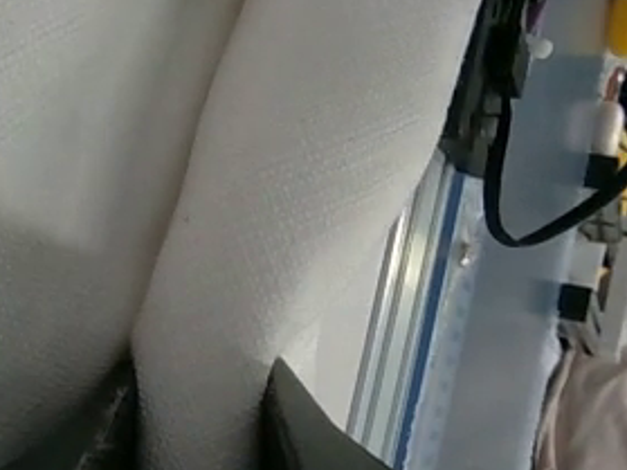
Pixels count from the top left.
When you look at this photo, can you tell me which of the two, the spot at (x=160, y=374) or the spot at (x=518, y=199), is positioned farther away from the camera that took it?
the spot at (x=518, y=199)
How far is the spot at (x=347, y=239) beyond the spot at (x=59, y=55) as seen from the camera?
2.7 centimeters
Could you estimate how far the rolled cloth at (x=198, y=284) is from the camera?
12.9 centimeters
Which one is deeper in the image, the spot at (x=612, y=414) or the spot at (x=446, y=349)?
the spot at (x=612, y=414)
Distance of the spot at (x=605, y=464) from the lens?
108.3 centimeters
